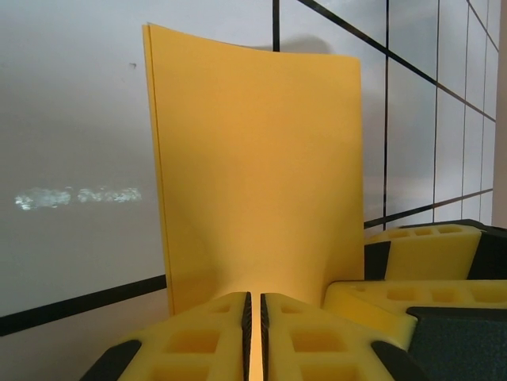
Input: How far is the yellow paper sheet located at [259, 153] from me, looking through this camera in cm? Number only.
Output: 11.1
